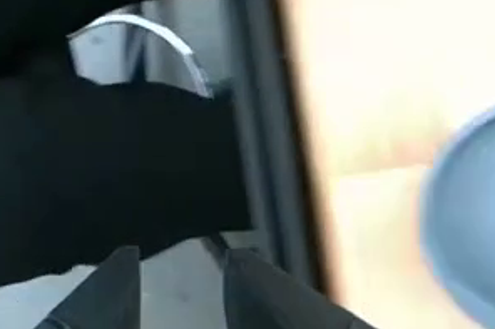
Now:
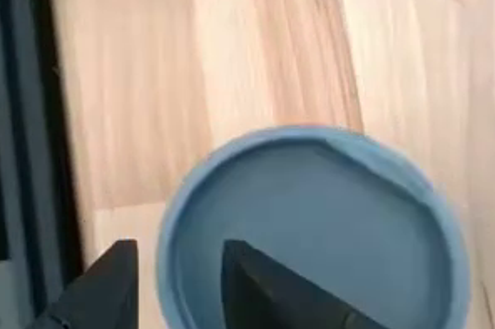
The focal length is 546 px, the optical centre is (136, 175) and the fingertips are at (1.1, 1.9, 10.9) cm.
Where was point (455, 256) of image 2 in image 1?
out of view
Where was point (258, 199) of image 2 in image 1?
out of view
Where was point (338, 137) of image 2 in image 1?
out of view
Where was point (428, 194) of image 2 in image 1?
out of view
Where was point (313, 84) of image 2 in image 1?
out of view
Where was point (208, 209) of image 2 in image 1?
[468, 169]
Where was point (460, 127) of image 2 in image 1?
out of view
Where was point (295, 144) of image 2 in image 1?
out of view
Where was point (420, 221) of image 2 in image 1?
out of view
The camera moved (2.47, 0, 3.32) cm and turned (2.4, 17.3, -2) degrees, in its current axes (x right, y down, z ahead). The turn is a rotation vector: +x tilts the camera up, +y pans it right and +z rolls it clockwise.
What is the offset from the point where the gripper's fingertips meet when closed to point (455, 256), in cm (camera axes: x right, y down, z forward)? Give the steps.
Same point in image 1: out of view, so can't triangulate
Estimated depth ≈ 10.3 cm
Right of the camera = (x − centre x) × depth ÷ focal length = (455 − 136) × 10.3 ÷ 546 = 6.0 cm
Down from the camera = (y − centre y) × depth ÷ focal length = (256 − 175) × 10.3 ÷ 546 = 1.5 cm
Offset = (right, down, depth) − fingertips = (6.0, 1.5, 10.3) − (1.1, 1.9, 10.9) = (4.9, -0.4, -0.6) cm
Between the fingers? no
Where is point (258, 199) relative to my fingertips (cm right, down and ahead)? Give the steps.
Same point in image 1: out of view, so can't triangulate
Estimated depth ≈ 11.7 cm
Right of the camera = (x − centre x) × depth ÷ focal length = (258 − 136) × 11.7 ÷ 546 = 2.6 cm
Down from the camera = (y − centre y) × depth ÷ focal length = (199 − 175) × 11.7 ÷ 546 = 0.5 cm
Offset = (right, down, depth) − fingertips = (2.6, 0.5, 11.7) − (1.1, 1.9, 10.9) = (1.5, -1.4, 0.8) cm
Between the fingers? maybe
